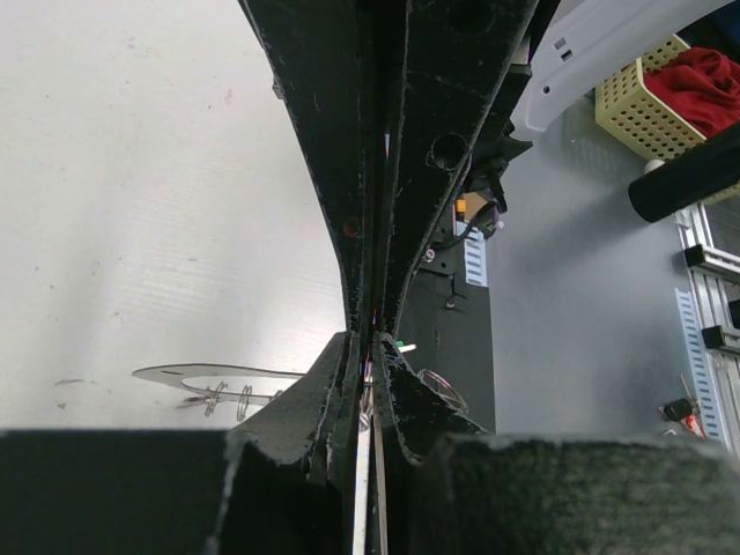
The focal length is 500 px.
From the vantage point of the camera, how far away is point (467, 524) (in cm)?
3.1

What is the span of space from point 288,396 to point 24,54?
1.514 ft

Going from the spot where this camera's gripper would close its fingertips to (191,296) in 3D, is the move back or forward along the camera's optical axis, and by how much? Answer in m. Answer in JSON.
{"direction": "forward", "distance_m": 0.252}

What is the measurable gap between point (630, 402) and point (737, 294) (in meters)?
0.340

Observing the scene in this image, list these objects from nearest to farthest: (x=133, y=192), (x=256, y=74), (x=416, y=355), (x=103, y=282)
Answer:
(x=103, y=282), (x=133, y=192), (x=416, y=355), (x=256, y=74)

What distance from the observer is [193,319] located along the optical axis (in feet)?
1.299

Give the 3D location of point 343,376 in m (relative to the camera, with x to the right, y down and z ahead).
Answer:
(-0.006, 0.021, 0.107)

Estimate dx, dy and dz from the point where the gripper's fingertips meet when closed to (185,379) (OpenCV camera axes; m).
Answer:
(-0.138, 0.058, 0.229)

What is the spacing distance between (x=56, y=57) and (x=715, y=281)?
0.873 meters

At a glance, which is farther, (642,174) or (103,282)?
(642,174)

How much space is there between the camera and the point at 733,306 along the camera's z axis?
74.3cm

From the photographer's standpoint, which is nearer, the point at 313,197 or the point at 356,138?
the point at 356,138

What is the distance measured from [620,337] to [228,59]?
1.798ft

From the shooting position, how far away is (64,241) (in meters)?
0.374

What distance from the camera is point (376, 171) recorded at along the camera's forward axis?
125 mm

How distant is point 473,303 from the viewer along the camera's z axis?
1.728 ft

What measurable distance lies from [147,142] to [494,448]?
46.2 cm

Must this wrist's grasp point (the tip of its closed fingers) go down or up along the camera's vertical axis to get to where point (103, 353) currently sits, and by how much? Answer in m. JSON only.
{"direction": "down", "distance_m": 0.035}

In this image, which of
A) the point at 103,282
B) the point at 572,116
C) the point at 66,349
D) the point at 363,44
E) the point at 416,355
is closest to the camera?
the point at 363,44

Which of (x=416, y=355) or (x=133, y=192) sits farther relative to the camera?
(x=416, y=355)

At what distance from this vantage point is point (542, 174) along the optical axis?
0.656 meters

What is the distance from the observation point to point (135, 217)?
0.404m

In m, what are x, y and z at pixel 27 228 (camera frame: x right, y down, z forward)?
(-0.252, -0.036, 0.366)

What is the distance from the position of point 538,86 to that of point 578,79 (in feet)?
0.104

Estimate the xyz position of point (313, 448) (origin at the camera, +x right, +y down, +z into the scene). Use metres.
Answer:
(-0.007, 0.023, 0.067)

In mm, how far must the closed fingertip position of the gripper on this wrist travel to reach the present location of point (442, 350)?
351

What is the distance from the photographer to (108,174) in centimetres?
40.6
